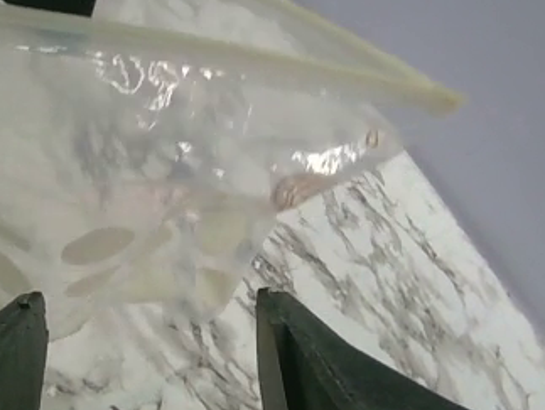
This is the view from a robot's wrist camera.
How far back from the lens is pixel column 333, row 5? Spell it out.

eighty-five centimetres

What's the depth of pixel column 429, row 280 in this frame? Spell it out.

seventy-one centimetres

i need the depth for pixel column 486, row 262
Spell it out.

seventy-nine centimetres

Distance of pixel column 486, row 262 relative to pixel column 333, row 5? Spell it out.

thirty-six centimetres

Quick check: how far is pixel column 458, row 48 from pixel column 429, row 280? Spell it out.

twenty-six centimetres

Quick one: depth of pixel column 458, row 48? Spell it out.

seventy-six centimetres

What's the range from the camera to pixel column 407, row 294? Spell it out.

sixty-eight centimetres

